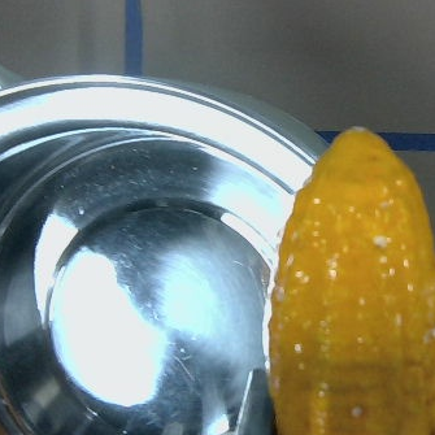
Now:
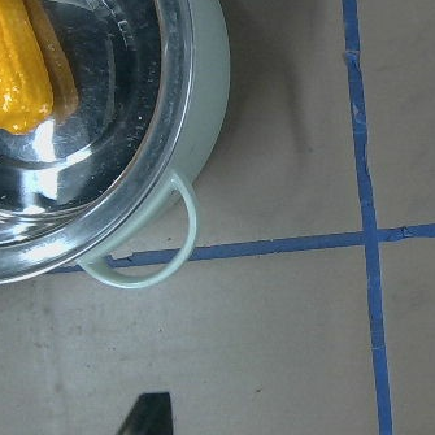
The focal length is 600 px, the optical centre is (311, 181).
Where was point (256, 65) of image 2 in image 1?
hidden
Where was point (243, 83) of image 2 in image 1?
hidden
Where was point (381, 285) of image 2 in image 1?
out of view
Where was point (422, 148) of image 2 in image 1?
out of view
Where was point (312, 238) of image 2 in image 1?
out of view
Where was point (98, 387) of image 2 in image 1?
out of view
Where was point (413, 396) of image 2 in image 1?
out of view
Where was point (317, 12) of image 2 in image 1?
out of view
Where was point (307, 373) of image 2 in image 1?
out of view
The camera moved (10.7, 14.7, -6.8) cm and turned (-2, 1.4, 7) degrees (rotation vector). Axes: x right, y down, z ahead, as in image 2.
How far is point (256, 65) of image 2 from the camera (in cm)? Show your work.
Same point in image 1: hidden, so can't triangulate
Depth by eye ≈ 42.7 cm
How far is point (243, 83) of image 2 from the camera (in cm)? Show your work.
Same point in image 1: hidden, so can't triangulate
Depth by eye ≈ 42.9 cm
